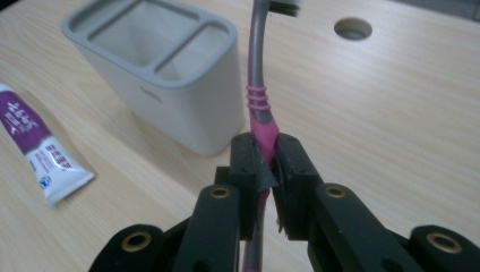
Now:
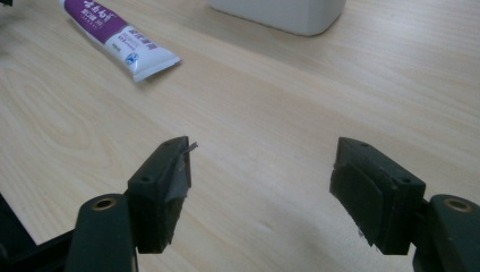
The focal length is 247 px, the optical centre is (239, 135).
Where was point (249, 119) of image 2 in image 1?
hidden
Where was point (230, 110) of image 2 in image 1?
hidden
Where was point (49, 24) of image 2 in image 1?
out of view
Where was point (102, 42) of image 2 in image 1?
[23, 153]
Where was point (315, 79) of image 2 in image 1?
hidden
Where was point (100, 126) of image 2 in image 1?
[12, 249]
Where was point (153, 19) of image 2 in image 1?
[78, 117]
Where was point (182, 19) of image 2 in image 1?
[105, 120]
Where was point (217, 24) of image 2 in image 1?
[134, 130]
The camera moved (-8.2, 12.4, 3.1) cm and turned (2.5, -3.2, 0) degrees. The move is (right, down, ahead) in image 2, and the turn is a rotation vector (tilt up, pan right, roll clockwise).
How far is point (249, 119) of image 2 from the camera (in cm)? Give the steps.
In image 1: hidden, so can't triangulate
Depth ≈ 18.8 cm
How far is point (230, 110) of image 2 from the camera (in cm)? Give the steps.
In image 1: hidden, so can't triangulate
Depth ≈ 19.5 cm
